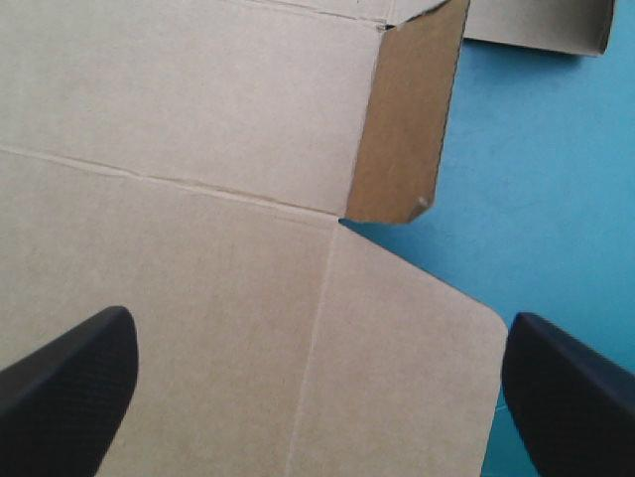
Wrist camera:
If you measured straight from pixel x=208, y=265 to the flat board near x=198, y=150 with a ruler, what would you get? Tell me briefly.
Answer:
Approximately 6.2 centimetres.
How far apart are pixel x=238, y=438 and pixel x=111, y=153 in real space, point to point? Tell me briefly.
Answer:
Just about 16.7 centimetres.
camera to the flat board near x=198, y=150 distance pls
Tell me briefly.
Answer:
Approximately 26.1 centimetres.
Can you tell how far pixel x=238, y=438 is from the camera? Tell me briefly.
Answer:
The camera is 26.3 centimetres from pixel x=238, y=438.
